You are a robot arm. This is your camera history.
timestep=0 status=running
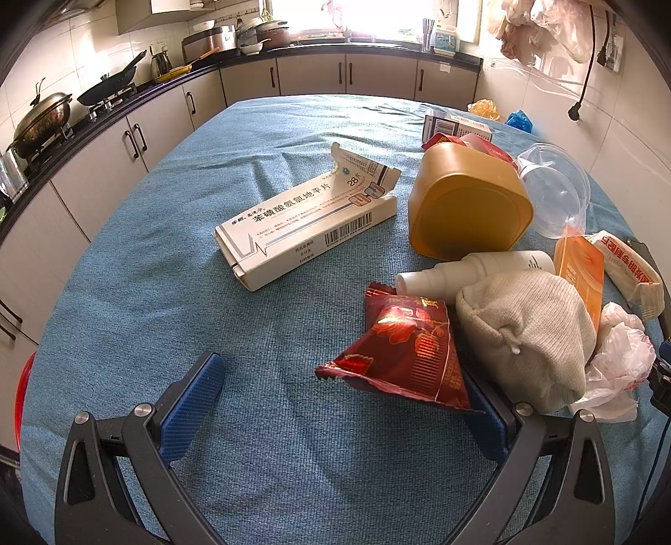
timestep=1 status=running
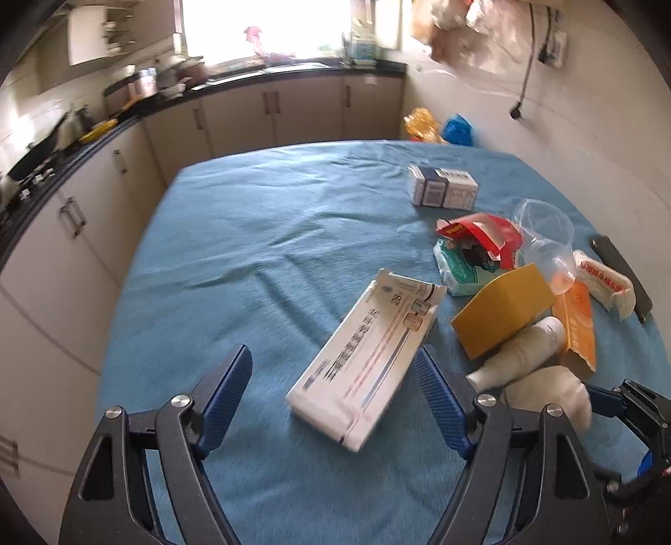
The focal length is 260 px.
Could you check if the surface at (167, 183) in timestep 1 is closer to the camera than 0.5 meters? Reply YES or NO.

NO

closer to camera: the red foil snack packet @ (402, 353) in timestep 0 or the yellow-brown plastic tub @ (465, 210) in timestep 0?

the red foil snack packet

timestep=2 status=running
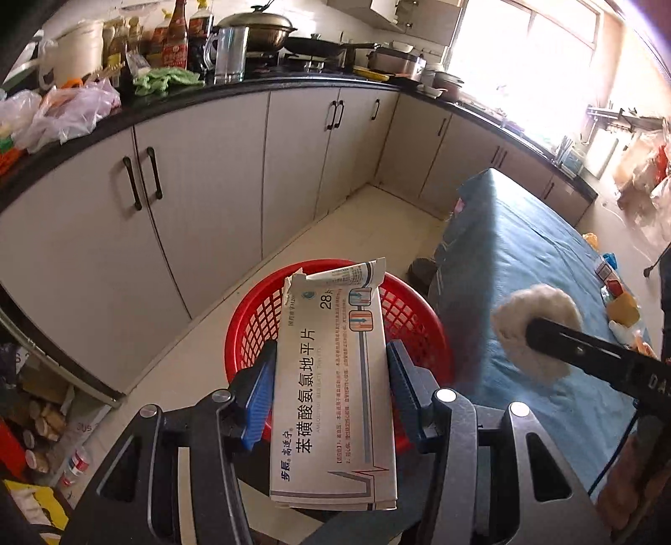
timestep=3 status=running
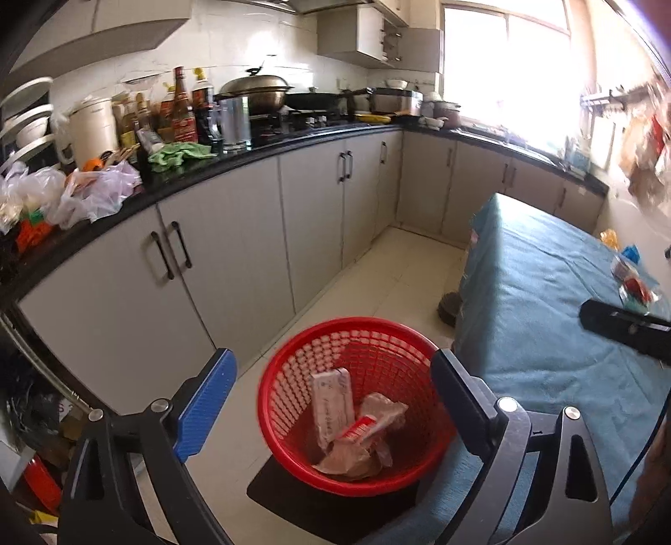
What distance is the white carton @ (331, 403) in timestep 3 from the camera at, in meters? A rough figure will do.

0.31 meters

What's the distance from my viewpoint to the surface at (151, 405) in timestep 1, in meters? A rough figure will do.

0.13 meters

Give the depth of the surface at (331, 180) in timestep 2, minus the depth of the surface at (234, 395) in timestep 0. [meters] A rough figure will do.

1.11 meters

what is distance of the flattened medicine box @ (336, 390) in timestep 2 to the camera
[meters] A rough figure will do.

0.10 meters

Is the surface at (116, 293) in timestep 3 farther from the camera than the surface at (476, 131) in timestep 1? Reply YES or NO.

NO

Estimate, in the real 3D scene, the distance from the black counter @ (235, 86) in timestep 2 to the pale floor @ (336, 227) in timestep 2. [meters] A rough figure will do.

0.97 meters

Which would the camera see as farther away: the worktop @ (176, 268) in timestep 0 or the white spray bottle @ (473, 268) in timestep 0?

the worktop

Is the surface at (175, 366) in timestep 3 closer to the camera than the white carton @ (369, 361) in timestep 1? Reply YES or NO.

NO

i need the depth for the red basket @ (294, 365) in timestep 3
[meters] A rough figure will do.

0.29 meters

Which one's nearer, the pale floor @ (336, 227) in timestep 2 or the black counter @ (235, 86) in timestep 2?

the black counter

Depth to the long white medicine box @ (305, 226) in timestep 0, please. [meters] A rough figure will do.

0.14 meters

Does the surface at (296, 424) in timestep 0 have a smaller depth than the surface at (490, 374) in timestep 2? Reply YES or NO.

YES

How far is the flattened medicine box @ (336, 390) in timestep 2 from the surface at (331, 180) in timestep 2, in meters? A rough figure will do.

1.24 meters

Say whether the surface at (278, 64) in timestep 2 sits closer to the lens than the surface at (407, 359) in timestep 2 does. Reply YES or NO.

NO

